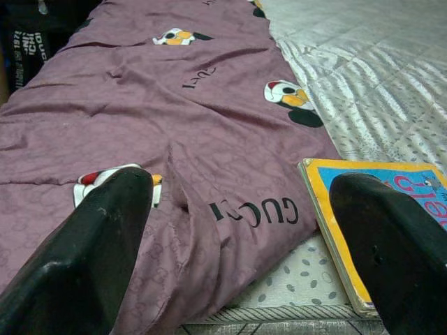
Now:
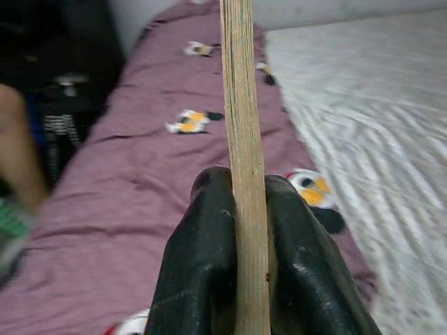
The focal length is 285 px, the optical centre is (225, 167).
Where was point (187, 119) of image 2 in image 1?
[173, 36]
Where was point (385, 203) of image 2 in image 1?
[358, 114]
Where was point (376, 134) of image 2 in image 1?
[355, 66]
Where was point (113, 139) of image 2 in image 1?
[94, 45]
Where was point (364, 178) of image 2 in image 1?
[342, 96]
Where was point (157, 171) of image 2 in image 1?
[141, 69]
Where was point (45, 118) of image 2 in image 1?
[14, 33]
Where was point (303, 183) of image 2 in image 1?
[286, 91]
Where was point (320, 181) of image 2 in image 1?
[301, 91]
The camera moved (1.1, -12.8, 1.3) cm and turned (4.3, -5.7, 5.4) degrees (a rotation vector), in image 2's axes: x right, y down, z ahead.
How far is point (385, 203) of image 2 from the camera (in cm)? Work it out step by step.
Same point in image 1: (358, 114)
Lens distortion: small
Corrected for the turn = (358, 114) rotated by (-4.3, 5.7, -5.4) degrees = (387, 120)
Shift in y = 120 - 203 = -83 px
Pixels from centre = 120 - 167 = -47 px
Depth = (focal length × move down - pixels from centre × move ahead) / shift = (285 × (-12.8) - (-47) × 1.3) / (-83) = (-3648 - (-61.1)) / (-83) = -3586.9 / (-83) = 43.2 cm
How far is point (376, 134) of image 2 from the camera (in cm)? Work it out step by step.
Same point in image 1: (355, 66)
Lens distortion: small
Corrected for the turn = (355, 66) rotated by (-4.3, 5.7, -5.4) degrees = (377, 72)
Shift in y = 72 - 134 = -62 px
Pixels from centre = 72 - 167 = -95 px
Depth = (focal length × move down - pixels from centre × move ahead) / shift = (285 × (-12.8) - (-95) × 1.3) / (-62) = (-3648 - (-123.5)) / (-62) = -3524.5 / (-62) = 56.8 cm
